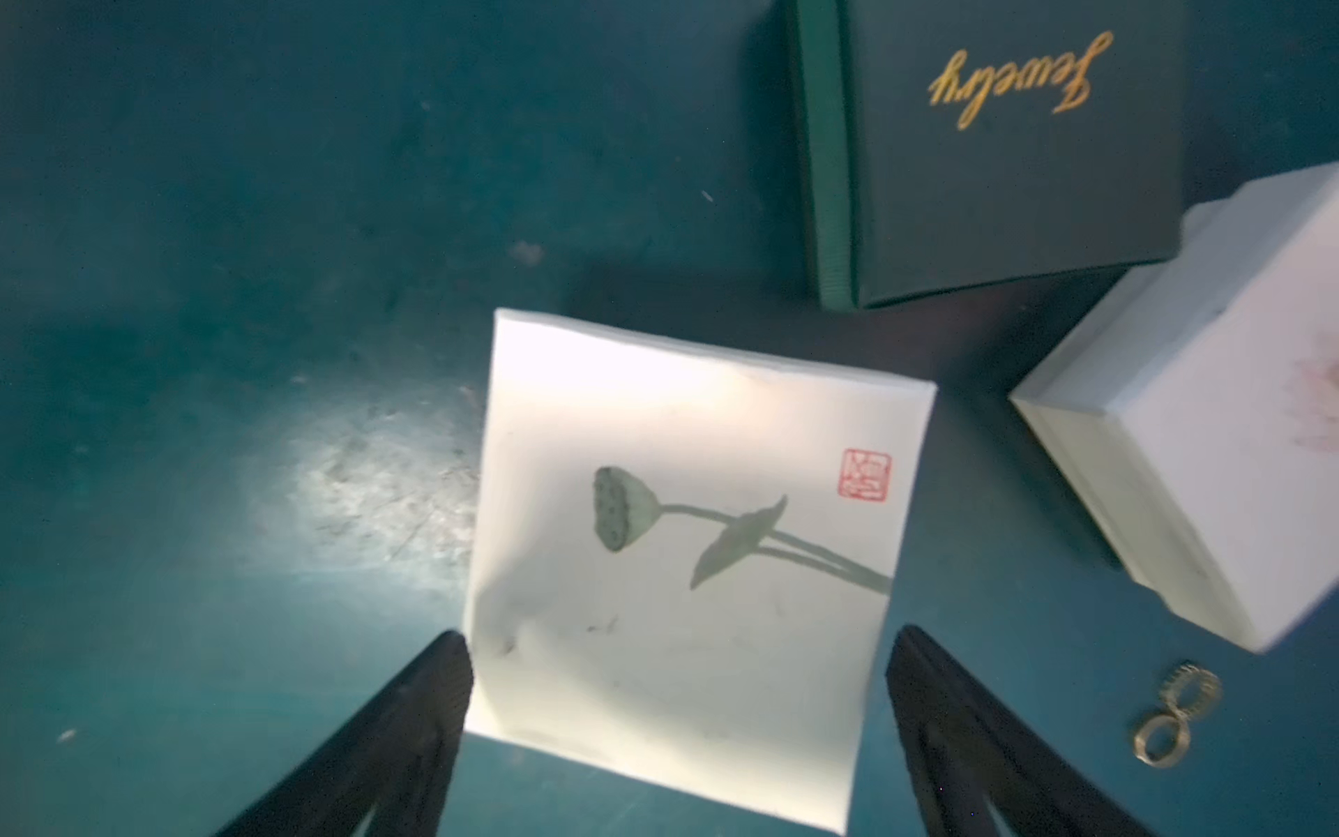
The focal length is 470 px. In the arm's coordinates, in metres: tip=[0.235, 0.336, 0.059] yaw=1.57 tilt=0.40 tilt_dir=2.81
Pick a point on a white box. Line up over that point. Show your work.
White box: at (671, 660)
Where the gripper would land: (669, 667)
Error right in the picture ≈ 0.000 m
Error up in the picture ≈ 0.001 m
Picture right, in the arm's axes = (cos(yaw), sin(yaw)) = (cos(1.57), sin(1.57)) = (0.001, 1.000)
Picture up, in the arm's axes = (-sin(yaw), cos(yaw)) = (-1.000, 0.001)
Move = error right × picture right + error up × picture up = 0.000 × (0.001, 1.000) + 0.001 × (-1.000, 0.001) = (-0.001, 0.000) m
Target = tip + move = (0.235, 0.336) + (-0.001, 0.000) = (0.234, 0.336) m
Distance to move = √((-0.001)² + 0.000²) = 0.001 m
Lined up already (within 0.02 m)? 0.001 < 0.02, so yes
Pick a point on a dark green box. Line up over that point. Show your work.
Dark green box: at (959, 187)
Where the gripper would land: (669, 667)
Error right in the picture ≈ 0.067 m
Error up in the picture ≈ 0.096 m
Picture right, in the arm's axes = (cos(yaw), sin(yaw)) = (cos(1.57), sin(1.57)) = (0.001, 1.000)
Picture up, in the arm's axes = (-sin(yaw), cos(yaw)) = (-1.000, 0.001)
Move = error right × picture right + error up × picture up = 0.067 × (0.001, 1.000) + 0.096 × (-1.000, 0.001) = (-0.096, 0.067) m
Target = tip + move = (0.235, 0.336) + (-0.096, 0.067) = (0.139, 0.403) m
Distance to move = √((-0.096)² + 0.067²) = 0.117 m
Lined up already (within 0.02 m)? 0.117 ≥ 0.02, so no
